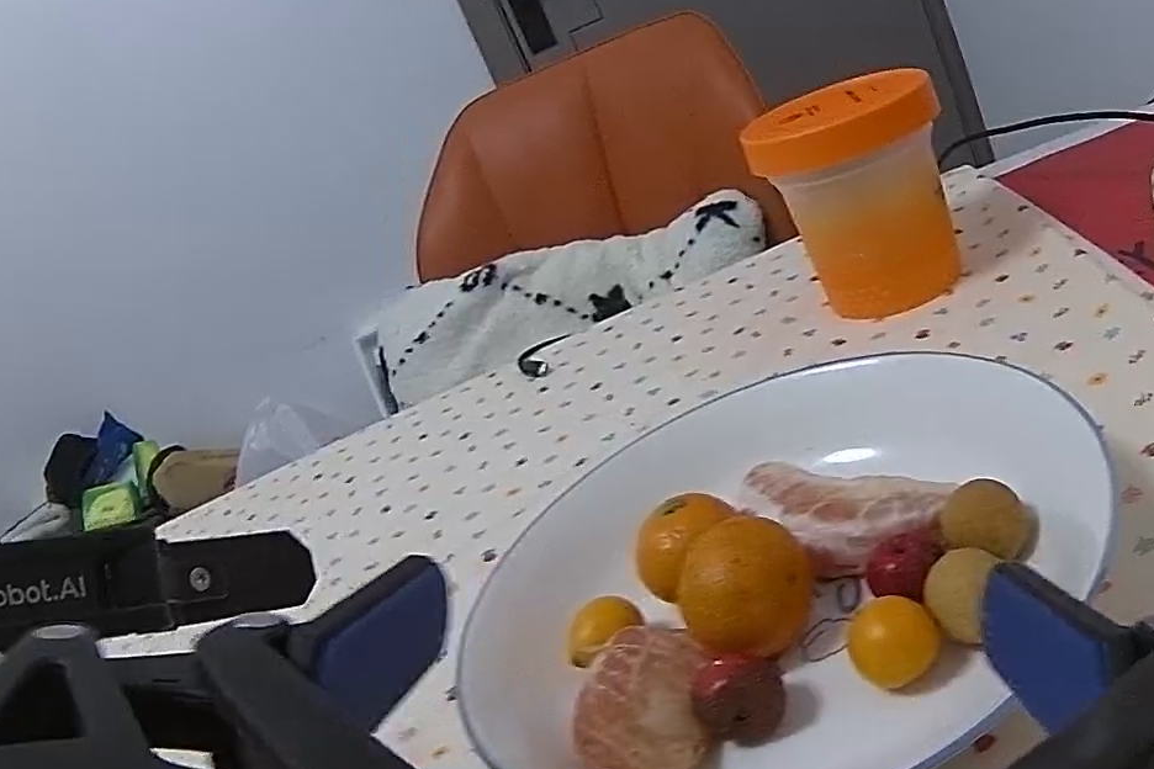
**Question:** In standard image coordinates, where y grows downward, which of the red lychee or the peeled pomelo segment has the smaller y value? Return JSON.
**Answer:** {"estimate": "the peeled pomelo segment"}

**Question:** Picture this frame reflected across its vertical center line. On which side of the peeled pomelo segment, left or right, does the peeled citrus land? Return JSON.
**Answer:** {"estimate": "right"}

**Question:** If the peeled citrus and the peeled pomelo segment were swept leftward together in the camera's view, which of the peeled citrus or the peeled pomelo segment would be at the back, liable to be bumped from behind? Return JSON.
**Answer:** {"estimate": "the peeled pomelo segment"}

